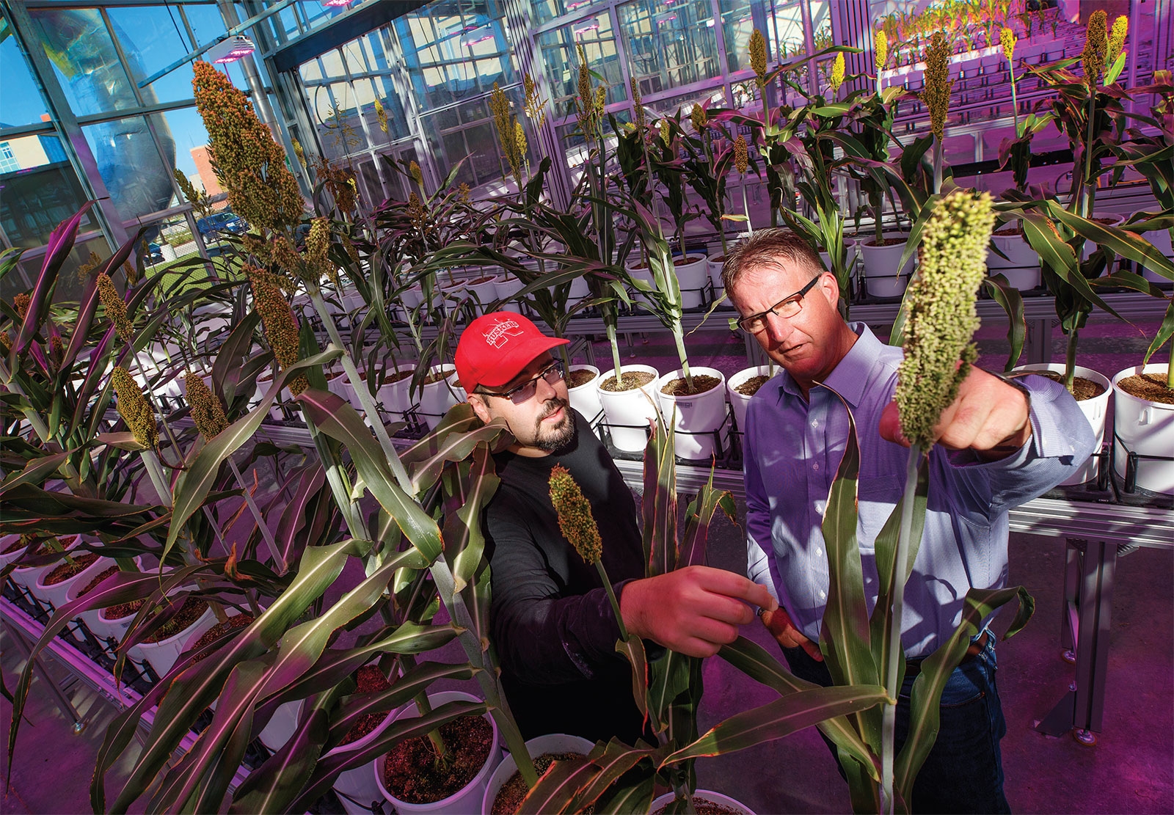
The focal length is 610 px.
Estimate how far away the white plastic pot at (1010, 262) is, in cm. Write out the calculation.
Edge pixels: (1020, 234), (1020, 291)
Real span ≈ 16.7 cm
Span in the image = 291 − 234 = 57 px
Depth = focal length × real span / span in the image = 610 × 16.7 / 57 = 178.7 cm
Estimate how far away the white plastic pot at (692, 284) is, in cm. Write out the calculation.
Edge pixels: (687, 254), (697, 307)
Real span ≈ 21.2 cm
Span in the image = √((697 − 687)² + (307 − 254)²) = 54 px
Depth = focal length × real span / span in the image = 610 × 21.2 / 54 = 239.5 cm
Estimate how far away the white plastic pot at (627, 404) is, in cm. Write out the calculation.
Edge pixels: (629, 364), (628, 452)
Real span ≈ 24.8 cm
Span in the image = √((629 − 628)² + (452 − 364)²) = 88 px
Depth = focal length × real span / span in the image = 610 × 24.8 / 88 = 171.9 cm
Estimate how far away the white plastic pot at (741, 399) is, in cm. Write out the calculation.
Edge pixels: (771, 366), (738, 430)
Real span ≈ 20.1 cm
Span in the image = √((771 − 738)² + (430 − 366)²) = 72 px
Depth = focal length × real span / span in the image = 610 × 20.1 / 72 = 170.3 cm
